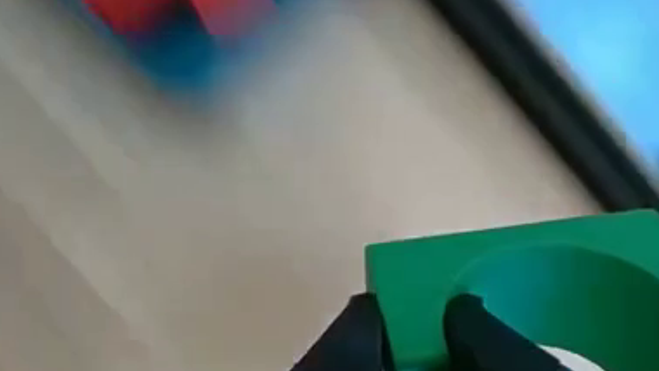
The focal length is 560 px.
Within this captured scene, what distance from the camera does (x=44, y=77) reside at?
0.805ft

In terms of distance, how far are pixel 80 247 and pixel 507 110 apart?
0.202m

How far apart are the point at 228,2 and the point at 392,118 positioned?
8.7 centimetres

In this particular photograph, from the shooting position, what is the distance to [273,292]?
245 mm

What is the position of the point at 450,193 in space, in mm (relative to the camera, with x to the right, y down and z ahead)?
(56, 4, 261)

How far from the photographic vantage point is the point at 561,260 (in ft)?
0.380

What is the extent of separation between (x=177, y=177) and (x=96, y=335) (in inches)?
2.94

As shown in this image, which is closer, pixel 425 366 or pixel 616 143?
pixel 425 366

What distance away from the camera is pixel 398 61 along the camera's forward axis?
0.869ft

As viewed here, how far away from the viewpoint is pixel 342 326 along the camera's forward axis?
8.8cm

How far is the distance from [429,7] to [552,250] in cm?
18.2

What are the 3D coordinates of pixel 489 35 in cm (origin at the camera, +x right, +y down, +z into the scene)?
(7.3, -6.8, 25.9)

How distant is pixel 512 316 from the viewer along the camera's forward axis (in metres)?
0.122

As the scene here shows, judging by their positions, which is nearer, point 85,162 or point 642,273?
point 642,273

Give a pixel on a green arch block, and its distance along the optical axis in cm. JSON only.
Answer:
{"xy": [555, 314], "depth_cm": 12.3}

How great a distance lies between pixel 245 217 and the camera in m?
0.248

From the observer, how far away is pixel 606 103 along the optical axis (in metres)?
0.276

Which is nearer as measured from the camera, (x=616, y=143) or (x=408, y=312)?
(x=408, y=312)
